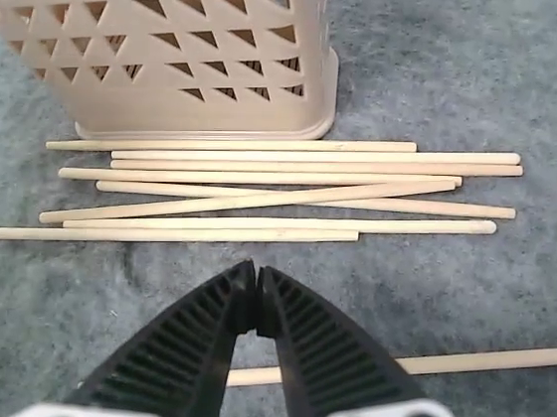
[request] closer to camera: pixel (227, 307) or pixel (392, 264)?
[reply] pixel (227, 307)
[request] Between pixel (142, 95) and pixel (227, 307), what's the distance?
[reply] Straight line: 12.9 cm.
[request] How far away does pixel (161, 244) sit from the point where this was shot?
[reply] 20.2 cm, roughly.
[request] What depth does the camera see pixel (133, 232) at?
[reply] I'd say 20.4 cm.
[request] Quick one: depth of pixel (405, 71)?
[reply] About 22.8 cm from the camera.
[request] what's the real distance pixel (173, 206) to pixel (392, 264)
[reply] About 10.1 cm.
